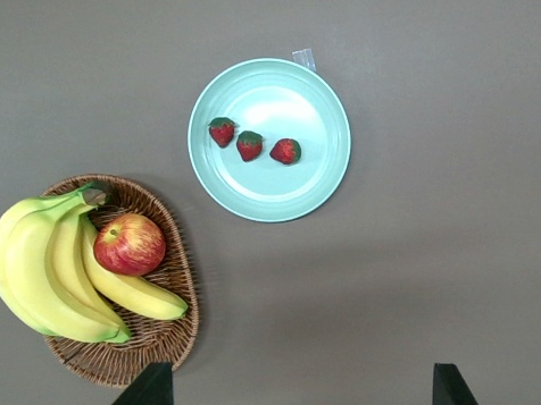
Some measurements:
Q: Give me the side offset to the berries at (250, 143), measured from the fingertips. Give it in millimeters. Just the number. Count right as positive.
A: -89
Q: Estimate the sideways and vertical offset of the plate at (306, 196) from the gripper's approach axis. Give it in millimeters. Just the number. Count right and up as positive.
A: (-23, 40)
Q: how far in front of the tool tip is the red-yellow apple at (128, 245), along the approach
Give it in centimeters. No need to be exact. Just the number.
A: 34
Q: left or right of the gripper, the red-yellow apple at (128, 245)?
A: left
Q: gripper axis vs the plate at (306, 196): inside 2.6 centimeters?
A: no
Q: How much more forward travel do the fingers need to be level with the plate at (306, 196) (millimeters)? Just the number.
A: 398
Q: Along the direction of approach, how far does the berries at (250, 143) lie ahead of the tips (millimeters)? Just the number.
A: 380
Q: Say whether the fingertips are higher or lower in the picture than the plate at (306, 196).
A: lower
